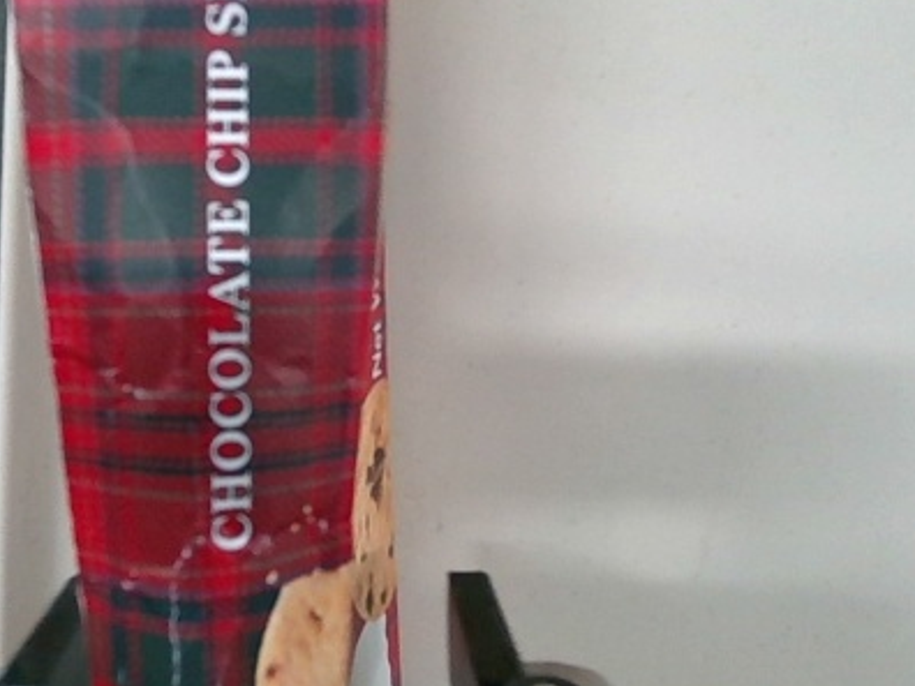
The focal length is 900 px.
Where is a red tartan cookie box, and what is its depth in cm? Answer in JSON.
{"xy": [206, 276], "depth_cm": 9.0}
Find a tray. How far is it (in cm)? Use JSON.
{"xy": [703, 206], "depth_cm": 18.8}
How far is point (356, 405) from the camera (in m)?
0.098
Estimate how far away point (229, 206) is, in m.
0.090
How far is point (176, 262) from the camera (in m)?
0.090
